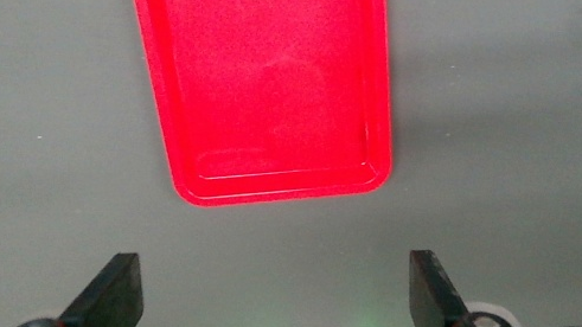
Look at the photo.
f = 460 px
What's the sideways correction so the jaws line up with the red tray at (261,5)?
My estimate is 4.0 centimeters left.
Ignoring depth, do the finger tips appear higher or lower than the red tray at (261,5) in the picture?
The finger tips are lower in the picture.
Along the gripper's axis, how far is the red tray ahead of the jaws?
36.6 centimeters more.
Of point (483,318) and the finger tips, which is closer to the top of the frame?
The finger tips are closer to the top edge than point (483,318).
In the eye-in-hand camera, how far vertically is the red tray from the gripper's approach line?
Looks like 14.6 centimeters up.
